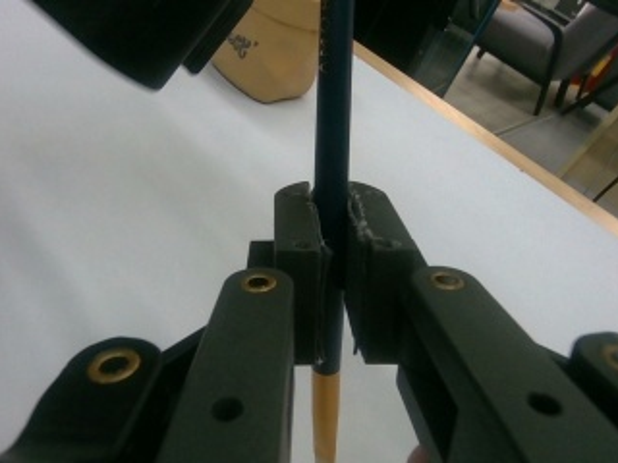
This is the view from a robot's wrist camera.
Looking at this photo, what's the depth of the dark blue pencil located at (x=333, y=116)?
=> 9.3 centimetres from the camera.
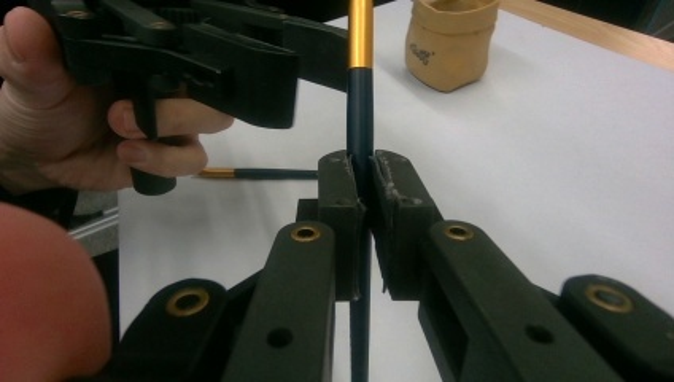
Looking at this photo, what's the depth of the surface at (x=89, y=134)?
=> 20.3 centimetres from the camera.
